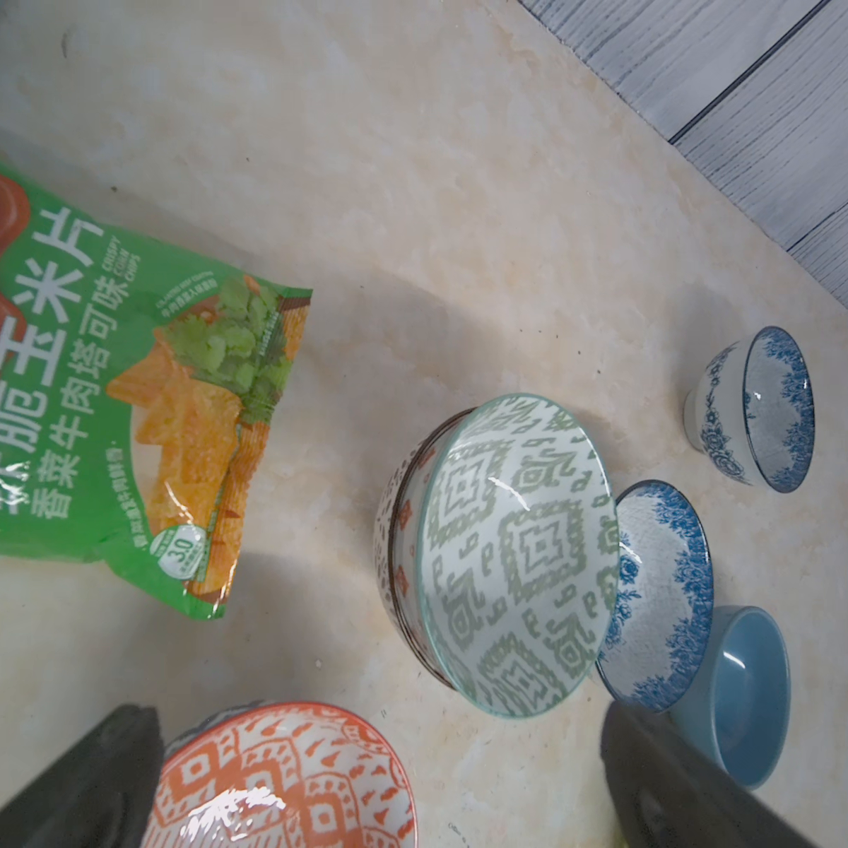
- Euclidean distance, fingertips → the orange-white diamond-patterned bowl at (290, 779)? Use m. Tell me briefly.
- 0.131 metres, roughly.
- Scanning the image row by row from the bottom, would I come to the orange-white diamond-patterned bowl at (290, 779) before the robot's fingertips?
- Yes.
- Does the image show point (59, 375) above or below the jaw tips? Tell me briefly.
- Point (59, 375) appears above the jaw tips in the image.
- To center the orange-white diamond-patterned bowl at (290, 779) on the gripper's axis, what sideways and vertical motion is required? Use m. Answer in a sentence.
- It's 0.030 metres left and 0.115 metres down in the gripper's frame.
